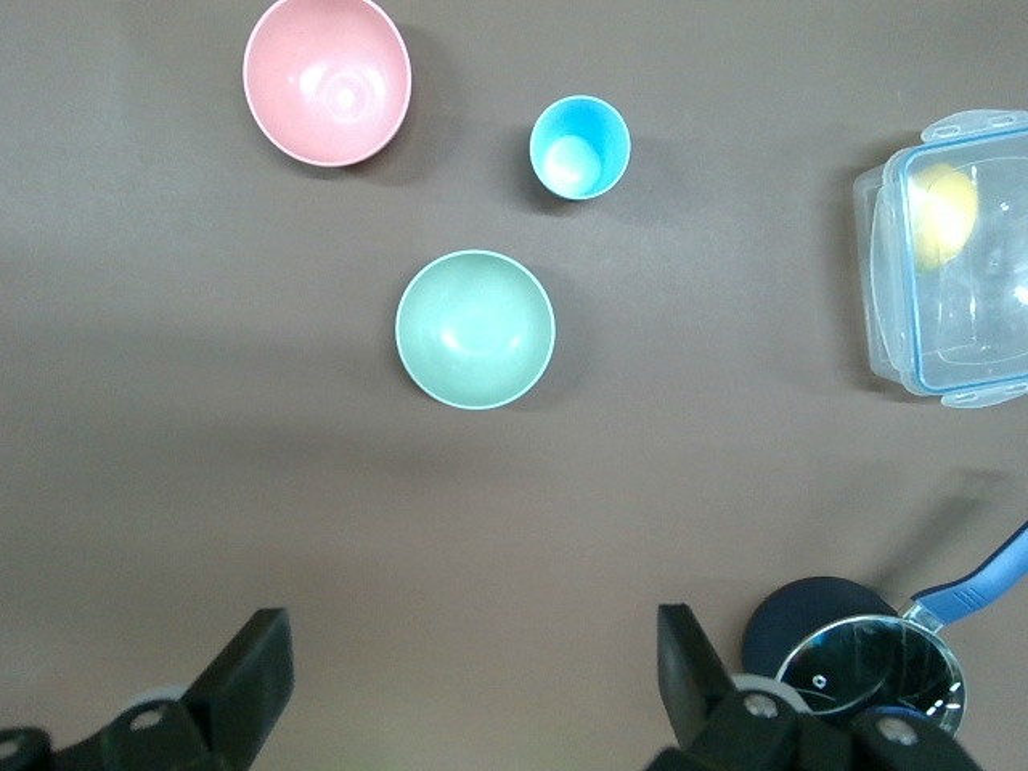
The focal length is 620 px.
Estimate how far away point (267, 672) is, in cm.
13.5
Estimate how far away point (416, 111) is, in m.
0.543
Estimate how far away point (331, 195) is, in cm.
55.8
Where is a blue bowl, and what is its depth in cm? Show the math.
Pixel: (580, 145)
Endpoints: (543, 183), (616, 111)
Apparent size = sqrt((616 - 543)^2 + (183 - 111)^2) = 103 px
True size ≈ 8.4 cm
Depth = focal length * true size / apparent size = 620 * 8.4 / 103 = 50.6 cm
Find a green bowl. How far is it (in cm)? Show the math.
Pixel: (476, 328)
Endpoints: (395, 330), (554, 330)
Apparent size = 554 - 395 = 159 px
True size ≈ 14.1 cm
Depth = focal length * true size / apparent size = 620 * 14.1 / 159 = 55.0 cm
